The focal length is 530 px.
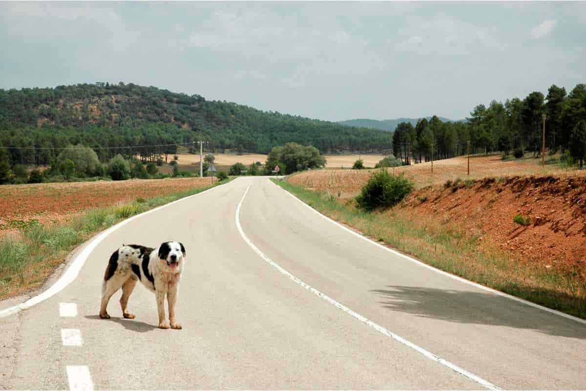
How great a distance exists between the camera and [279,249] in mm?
15242

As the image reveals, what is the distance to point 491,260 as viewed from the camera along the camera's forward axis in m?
15.6

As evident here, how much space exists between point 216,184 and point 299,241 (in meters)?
60.4

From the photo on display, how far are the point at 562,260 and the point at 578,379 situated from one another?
10884mm

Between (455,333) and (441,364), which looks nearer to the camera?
(441,364)

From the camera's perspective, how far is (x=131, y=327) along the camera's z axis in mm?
6664

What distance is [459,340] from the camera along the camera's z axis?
6570 millimetres

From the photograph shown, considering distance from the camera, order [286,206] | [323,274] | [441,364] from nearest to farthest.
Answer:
1. [441,364]
2. [323,274]
3. [286,206]

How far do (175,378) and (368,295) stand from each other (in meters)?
5.01

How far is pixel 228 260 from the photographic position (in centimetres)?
1296

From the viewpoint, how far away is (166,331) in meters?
6.53

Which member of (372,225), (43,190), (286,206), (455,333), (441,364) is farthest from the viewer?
(43,190)

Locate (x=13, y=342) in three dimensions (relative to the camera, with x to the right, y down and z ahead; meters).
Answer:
(-3.01, 1.58, 5.68)

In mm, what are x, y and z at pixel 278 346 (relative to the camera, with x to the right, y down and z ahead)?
(-171, 1739, 6074)

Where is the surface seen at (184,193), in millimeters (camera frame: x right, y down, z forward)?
(-9317, -147, 45281)

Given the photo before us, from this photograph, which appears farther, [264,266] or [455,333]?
[264,266]

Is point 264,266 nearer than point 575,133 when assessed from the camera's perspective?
Yes

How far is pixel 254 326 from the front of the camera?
698cm

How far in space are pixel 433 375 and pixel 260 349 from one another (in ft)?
6.23

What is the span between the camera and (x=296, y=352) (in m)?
5.87

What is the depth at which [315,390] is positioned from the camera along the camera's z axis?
15.5 feet

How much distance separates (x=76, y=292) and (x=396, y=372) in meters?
5.64

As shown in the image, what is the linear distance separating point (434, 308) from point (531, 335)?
5.79 ft
